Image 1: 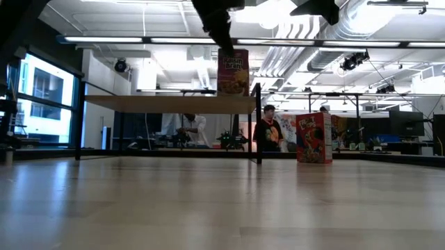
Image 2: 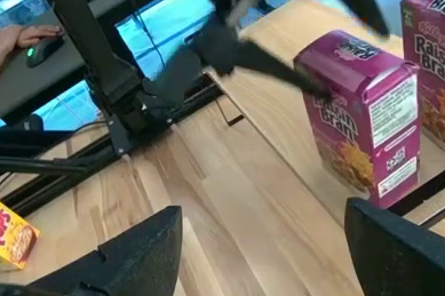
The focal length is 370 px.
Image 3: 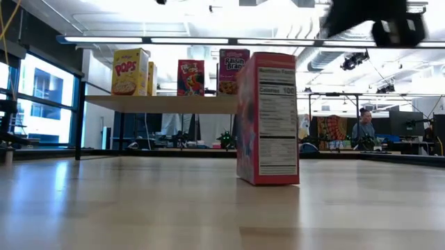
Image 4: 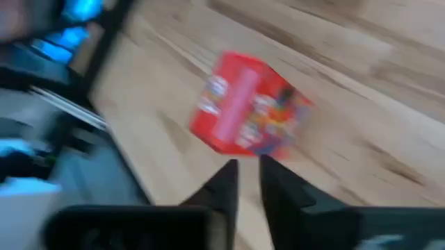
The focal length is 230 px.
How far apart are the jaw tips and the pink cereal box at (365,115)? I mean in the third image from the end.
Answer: Distance is 14 centimeters.
